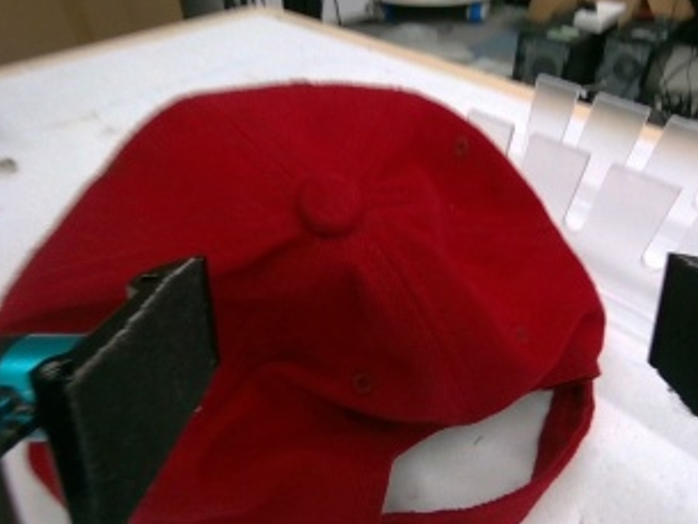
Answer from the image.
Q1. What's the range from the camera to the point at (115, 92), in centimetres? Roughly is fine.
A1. Close to 44 centimetres.

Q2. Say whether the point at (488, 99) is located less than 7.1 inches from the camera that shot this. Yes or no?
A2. No

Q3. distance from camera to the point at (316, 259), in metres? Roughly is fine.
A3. 0.13 metres from the camera.

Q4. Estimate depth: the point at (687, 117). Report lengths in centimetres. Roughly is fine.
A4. 166 centimetres.

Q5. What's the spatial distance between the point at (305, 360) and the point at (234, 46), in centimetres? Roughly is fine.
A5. Best guess: 46 centimetres.

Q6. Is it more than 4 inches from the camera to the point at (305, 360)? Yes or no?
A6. Yes

